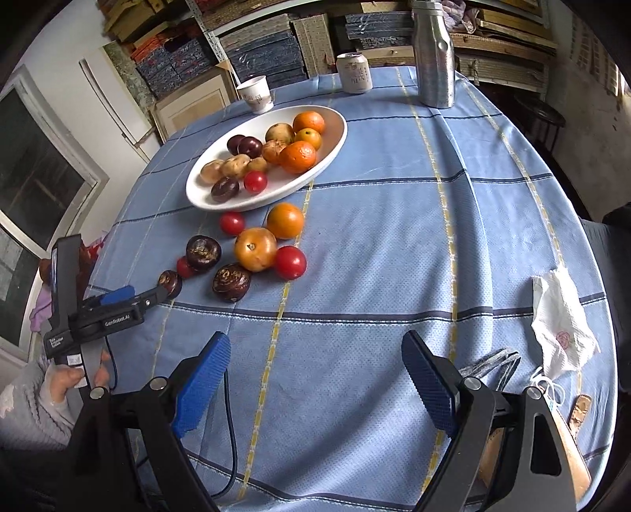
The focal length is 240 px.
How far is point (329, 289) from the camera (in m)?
0.220
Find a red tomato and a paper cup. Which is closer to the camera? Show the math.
Red tomato: pixel (290, 264), depth ≈ 21.9 cm
Paper cup: pixel (255, 91), depth ≈ 41.9 cm
Comparison: 21.9 < 41.9
Closer: red tomato
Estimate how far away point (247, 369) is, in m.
0.203
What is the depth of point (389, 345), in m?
0.182
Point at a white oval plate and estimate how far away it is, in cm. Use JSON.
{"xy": [338, 130], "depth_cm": 29.5}
